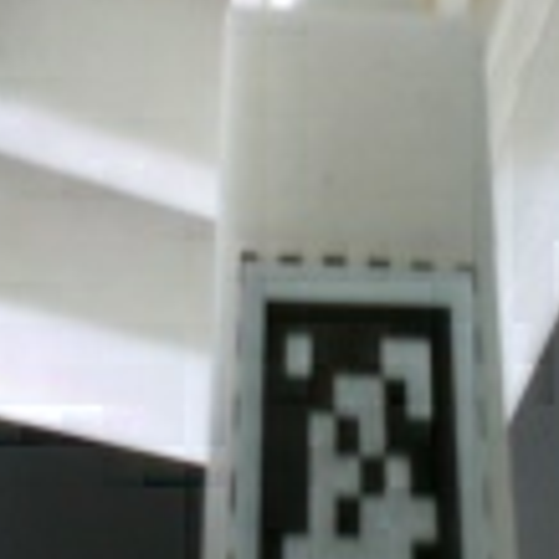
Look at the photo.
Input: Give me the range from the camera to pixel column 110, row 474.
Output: 21.7cm
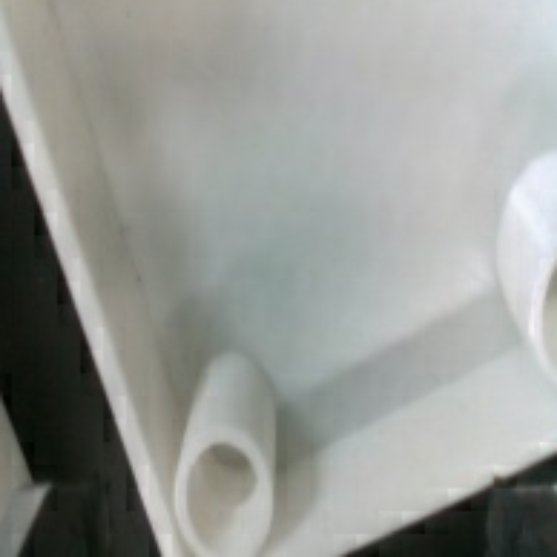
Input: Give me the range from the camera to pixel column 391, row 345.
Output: 16.1cm
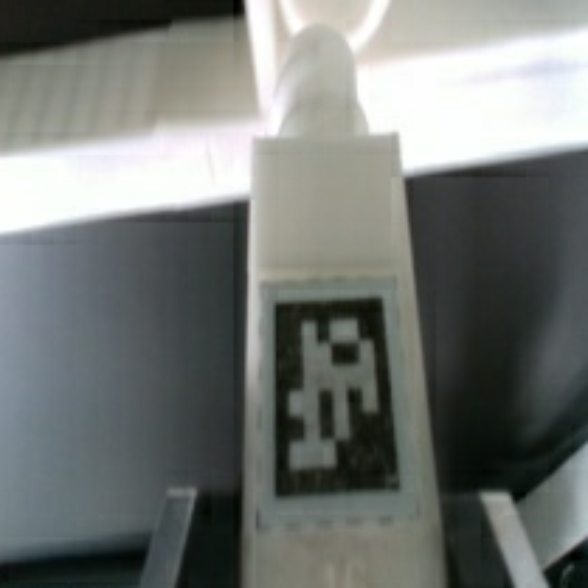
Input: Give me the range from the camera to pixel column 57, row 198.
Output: 16.5cm
